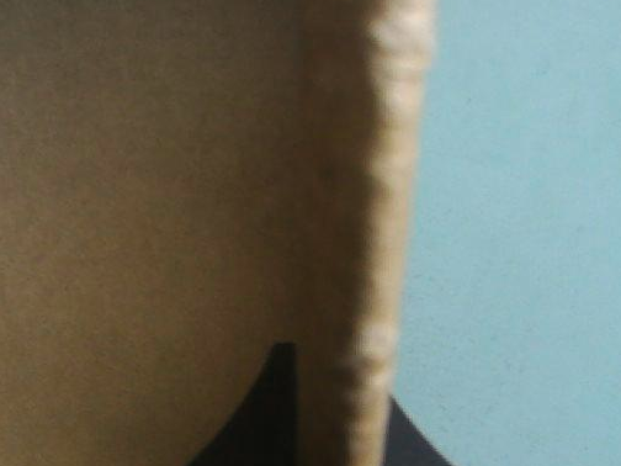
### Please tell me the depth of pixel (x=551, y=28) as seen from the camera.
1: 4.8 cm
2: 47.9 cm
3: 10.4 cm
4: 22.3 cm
2

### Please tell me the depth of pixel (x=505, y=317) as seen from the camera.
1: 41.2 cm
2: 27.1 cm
1

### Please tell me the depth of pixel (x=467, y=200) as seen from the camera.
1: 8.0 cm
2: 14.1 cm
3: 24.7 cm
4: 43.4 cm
4

